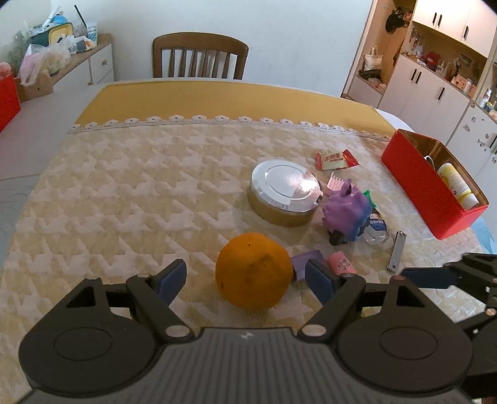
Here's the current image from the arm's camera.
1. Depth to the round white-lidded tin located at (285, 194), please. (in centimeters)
It's 21.6 centimeters away.
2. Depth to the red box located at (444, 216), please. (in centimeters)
It's 23.1 centimeters away.
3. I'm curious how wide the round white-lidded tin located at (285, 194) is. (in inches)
The round white-lidded tin located at (285, 194): about 2.7 inches.
